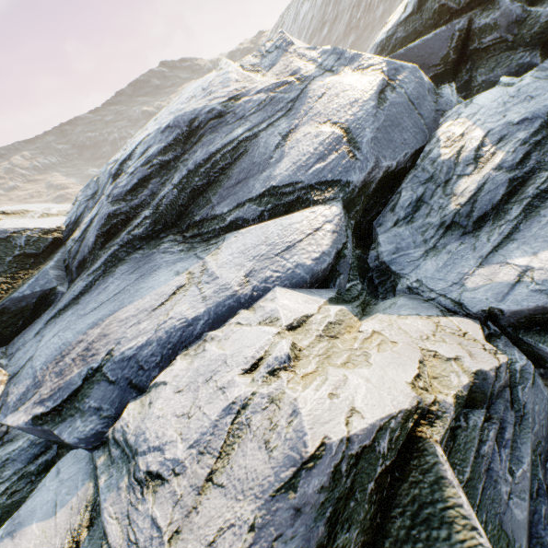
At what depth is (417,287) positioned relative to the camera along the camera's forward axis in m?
5.93

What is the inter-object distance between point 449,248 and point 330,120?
461 centimetres

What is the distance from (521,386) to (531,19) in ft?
35.4

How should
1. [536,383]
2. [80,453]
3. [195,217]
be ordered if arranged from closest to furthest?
1. [536,383]
2. [80,453]
3. [195,217]

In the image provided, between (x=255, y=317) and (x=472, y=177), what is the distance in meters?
5.51

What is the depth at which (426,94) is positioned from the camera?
826 centimetres

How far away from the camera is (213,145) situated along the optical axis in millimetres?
9485

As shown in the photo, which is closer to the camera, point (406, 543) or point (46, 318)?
point (406, 543)

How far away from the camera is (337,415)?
2.47 m

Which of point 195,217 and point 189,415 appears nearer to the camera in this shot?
point 189,415

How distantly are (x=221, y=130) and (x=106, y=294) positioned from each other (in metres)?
6.26

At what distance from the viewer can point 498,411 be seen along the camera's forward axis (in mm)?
3626

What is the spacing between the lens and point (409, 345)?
388cm

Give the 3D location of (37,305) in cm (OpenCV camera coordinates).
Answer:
(-821, 110, 1034)

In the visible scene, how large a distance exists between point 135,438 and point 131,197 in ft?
27.2

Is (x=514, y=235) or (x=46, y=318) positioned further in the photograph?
(x=46, y=318)

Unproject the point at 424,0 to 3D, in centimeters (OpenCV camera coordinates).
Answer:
(586, -1065, 1163)

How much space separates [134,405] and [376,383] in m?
4.09

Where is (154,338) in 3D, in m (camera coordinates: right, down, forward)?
(-2.31, 1.25, 5.70)

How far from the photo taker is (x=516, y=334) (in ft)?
15.3

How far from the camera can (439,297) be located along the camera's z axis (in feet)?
17.9

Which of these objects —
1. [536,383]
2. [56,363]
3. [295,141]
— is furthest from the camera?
[295,141]

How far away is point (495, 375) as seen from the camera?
3.73 m
